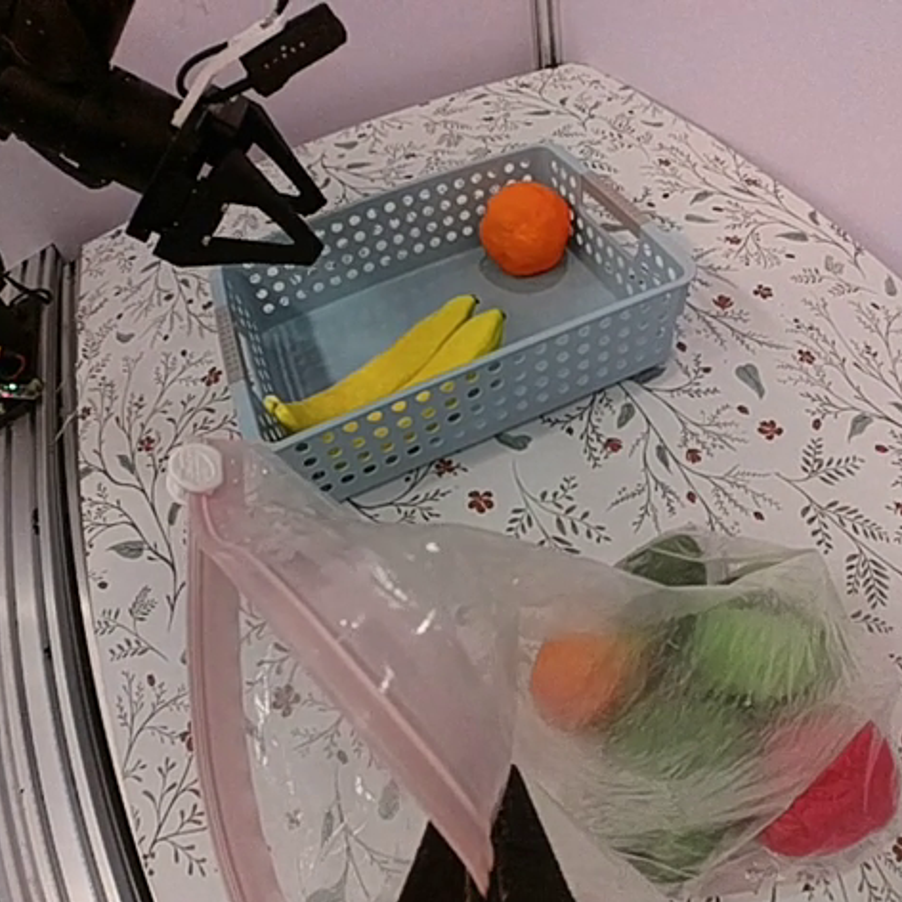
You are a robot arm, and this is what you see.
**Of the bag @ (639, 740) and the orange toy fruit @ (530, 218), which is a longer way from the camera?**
The orange toy fruit.

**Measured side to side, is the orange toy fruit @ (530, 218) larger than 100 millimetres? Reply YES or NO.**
NO.

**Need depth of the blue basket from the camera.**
369 millimetres.

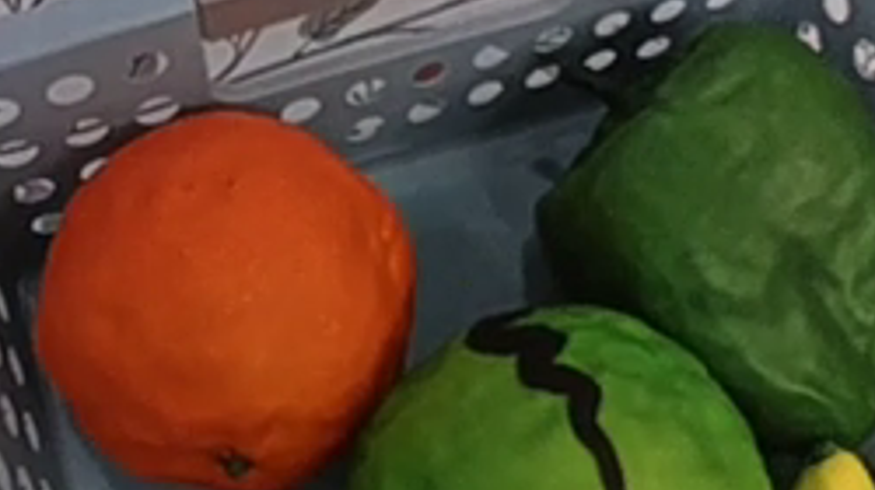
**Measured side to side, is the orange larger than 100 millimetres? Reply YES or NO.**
NO.

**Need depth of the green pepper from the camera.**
217 millimetres.

